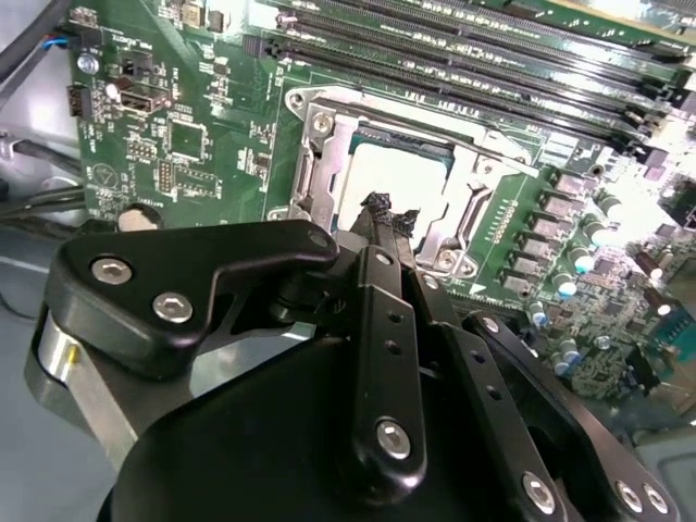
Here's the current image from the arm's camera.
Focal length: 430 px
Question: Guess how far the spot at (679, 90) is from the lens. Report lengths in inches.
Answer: 5.7 in.

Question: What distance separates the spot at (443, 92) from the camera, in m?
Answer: 0.165 m.

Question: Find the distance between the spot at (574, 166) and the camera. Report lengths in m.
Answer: 0.176 m.

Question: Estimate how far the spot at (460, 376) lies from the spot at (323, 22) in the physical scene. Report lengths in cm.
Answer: 13.3 cm.

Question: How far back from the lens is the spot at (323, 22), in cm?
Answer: 15.6 cm.

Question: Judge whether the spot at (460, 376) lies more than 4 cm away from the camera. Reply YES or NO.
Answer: YES.

